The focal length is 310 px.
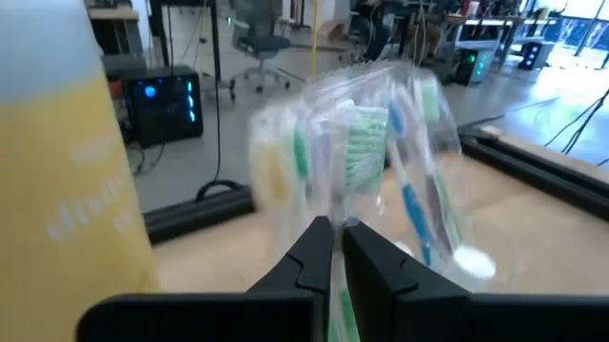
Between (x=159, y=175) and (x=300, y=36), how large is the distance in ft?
10.78

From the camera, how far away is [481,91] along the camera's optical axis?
3965 millimetres

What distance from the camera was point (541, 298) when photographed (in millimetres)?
35

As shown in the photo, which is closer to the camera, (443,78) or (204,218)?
(204,218)

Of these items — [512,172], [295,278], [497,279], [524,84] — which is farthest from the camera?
[524,84]

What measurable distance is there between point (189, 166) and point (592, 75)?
215.44 inches

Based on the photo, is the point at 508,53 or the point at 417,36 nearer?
the point at 417,36

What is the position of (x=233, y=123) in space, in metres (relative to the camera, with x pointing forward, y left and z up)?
(2.593, 0.617, 0.431)

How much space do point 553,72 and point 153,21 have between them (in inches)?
229.41

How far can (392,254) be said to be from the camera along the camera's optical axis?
0.08m

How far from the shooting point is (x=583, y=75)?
14.347 feet

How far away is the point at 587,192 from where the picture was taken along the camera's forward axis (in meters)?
0.40

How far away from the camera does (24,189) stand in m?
0.10

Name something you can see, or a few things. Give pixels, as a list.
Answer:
- wrapped toothbrush (360, 151)

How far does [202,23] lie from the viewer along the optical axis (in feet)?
9.04

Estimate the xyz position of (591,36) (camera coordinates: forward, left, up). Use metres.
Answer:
(4.238, -3.941, 1.911)

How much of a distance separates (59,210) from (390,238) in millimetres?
280

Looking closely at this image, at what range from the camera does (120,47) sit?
212.5cm
